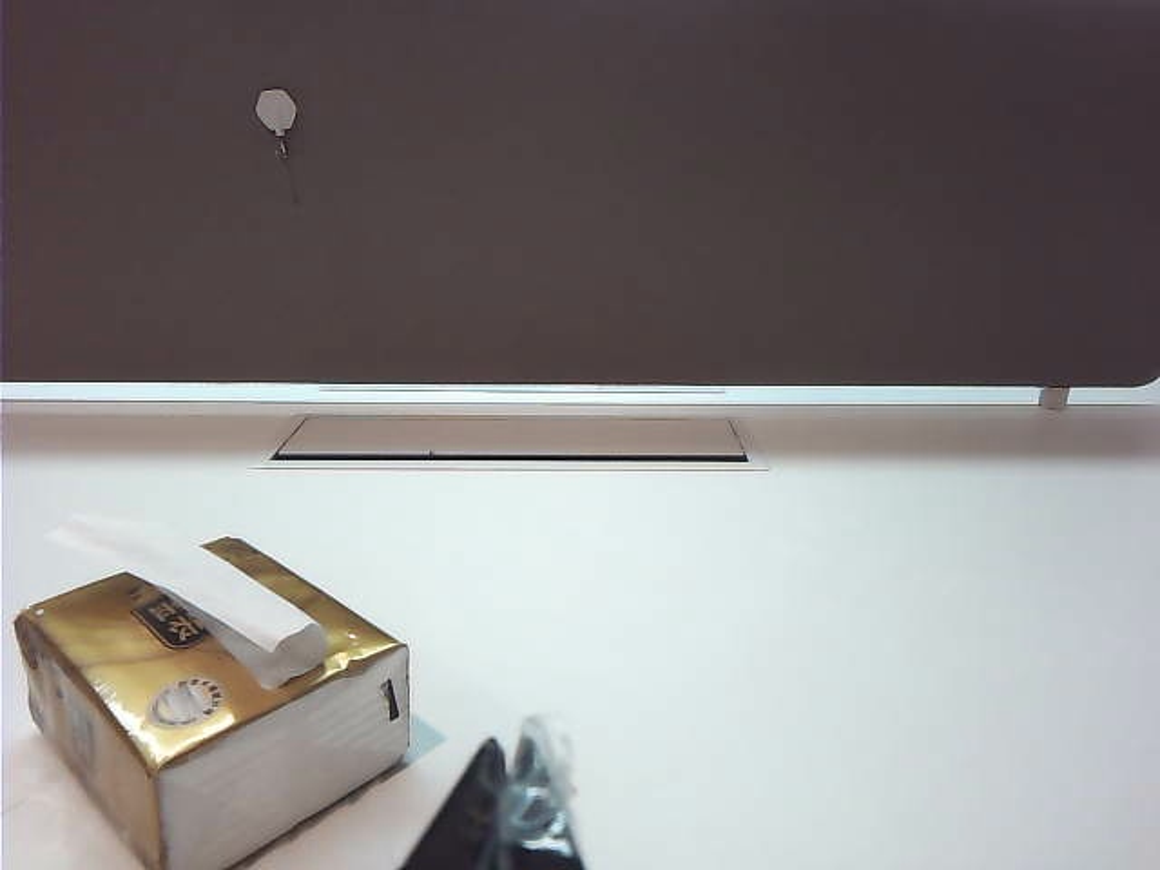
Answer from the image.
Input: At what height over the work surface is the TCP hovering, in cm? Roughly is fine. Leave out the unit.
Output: 19
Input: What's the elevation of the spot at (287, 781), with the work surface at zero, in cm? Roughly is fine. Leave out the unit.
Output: 3
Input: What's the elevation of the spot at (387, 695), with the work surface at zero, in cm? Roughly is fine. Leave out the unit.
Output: 4
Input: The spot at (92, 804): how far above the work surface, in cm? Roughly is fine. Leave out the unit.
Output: 0
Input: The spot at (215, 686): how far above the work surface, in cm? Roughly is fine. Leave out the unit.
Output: 6
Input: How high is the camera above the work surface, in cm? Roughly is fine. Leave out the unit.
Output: 25
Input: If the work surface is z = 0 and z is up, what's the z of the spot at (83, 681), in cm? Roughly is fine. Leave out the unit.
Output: 6
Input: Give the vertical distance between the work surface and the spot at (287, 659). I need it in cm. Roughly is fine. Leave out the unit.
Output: 7
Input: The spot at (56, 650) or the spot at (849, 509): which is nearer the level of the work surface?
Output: spot at (849, 509)
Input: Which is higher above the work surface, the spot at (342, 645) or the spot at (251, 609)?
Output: spot at (251, 609)
